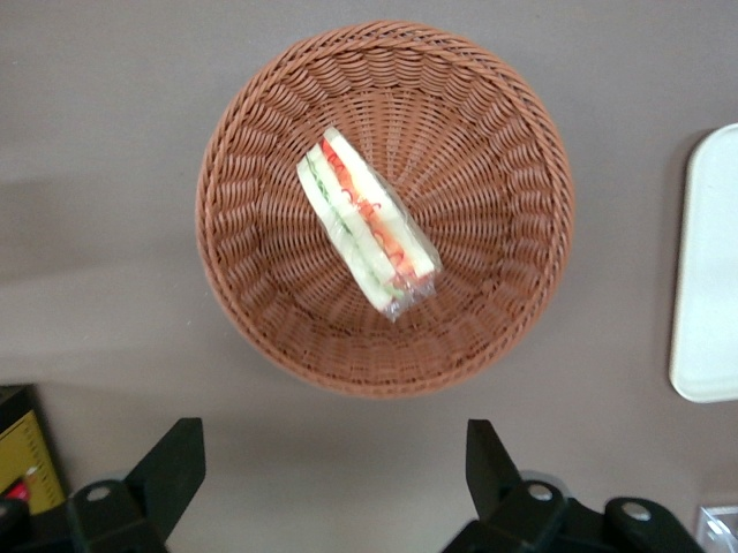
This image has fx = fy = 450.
Looking at the sandwich at <366, 225> and the basket at <496, 172>, the camera sits closer to the sandwich.
Measured across, the basket at <496, 172> comes to 285 millimeters.
Straight-line distance, the basket at <496, 172> to the sandwich at <366, 225>: 139 millimeters.
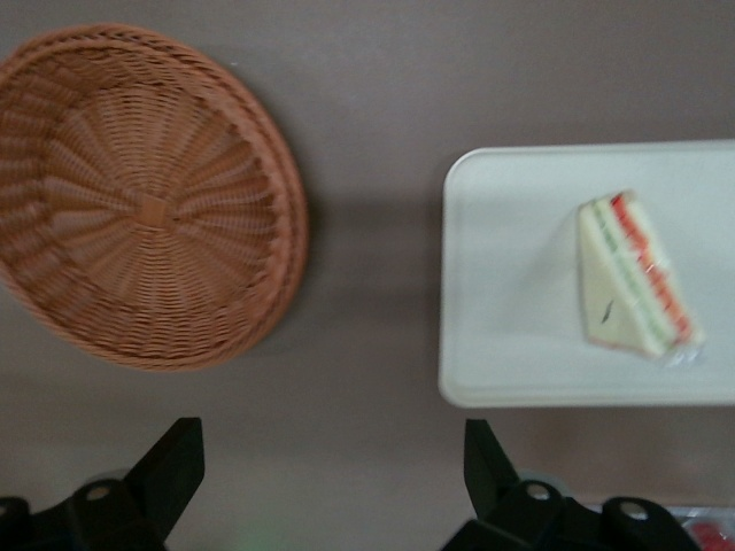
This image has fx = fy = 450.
Looking at the cream tray at <505, 288> and the sandwich at <634, 277>, the camera sits closer to the sandwich.
Measured across, the sandwich at <634, 277> comes to 93 millimeters.
Straight-line distance, the reddish-brown wicker basket at <139, 195> to the cream tray at <505, 288>: 358 millimeters.
